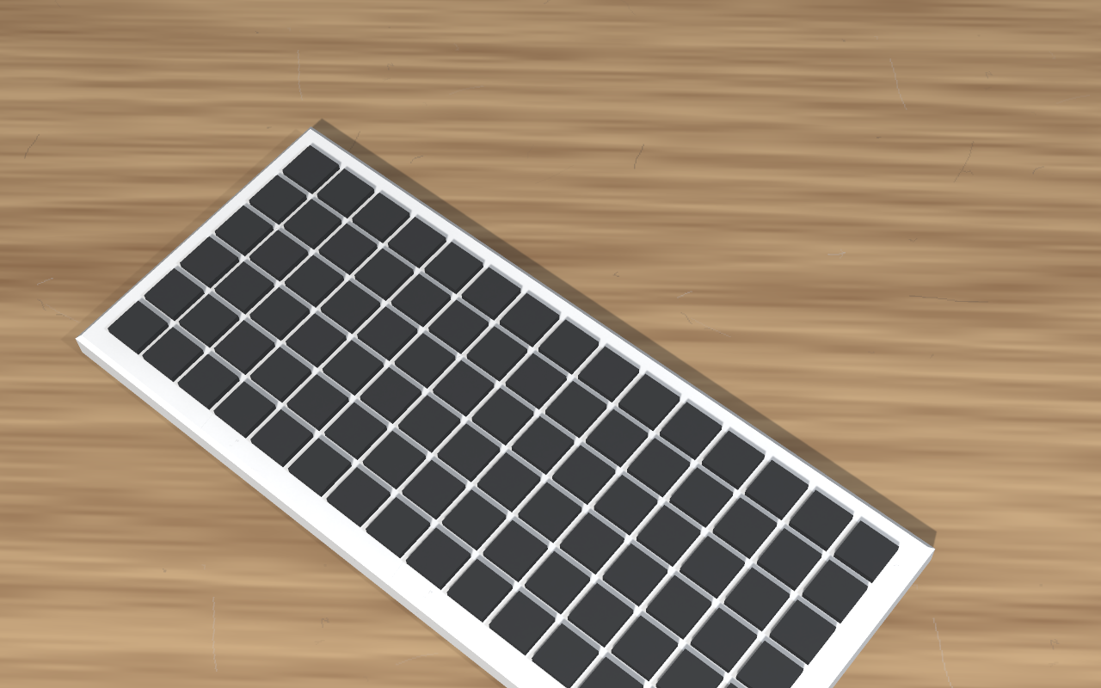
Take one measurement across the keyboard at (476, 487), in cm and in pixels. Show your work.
Actual size ≈ 13.2 cm
Endpoints: (399, 602), (592, 317)
Size in pixels = sqrt((592 - 399)^2 + (602 - 317)^2) = 344 px
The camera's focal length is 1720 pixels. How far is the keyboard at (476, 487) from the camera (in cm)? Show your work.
Depth = focal length * actual size / size in pixels = 1720 * 13.2 / 344 = 66.0 cm
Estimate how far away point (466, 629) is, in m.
0.586
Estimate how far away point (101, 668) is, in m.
0.598
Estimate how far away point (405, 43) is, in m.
0.741
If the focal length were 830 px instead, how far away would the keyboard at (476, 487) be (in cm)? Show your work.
Depth = focal length * actual size / size in pixels = 830 * 13.2 / 344 = 31.8 cm
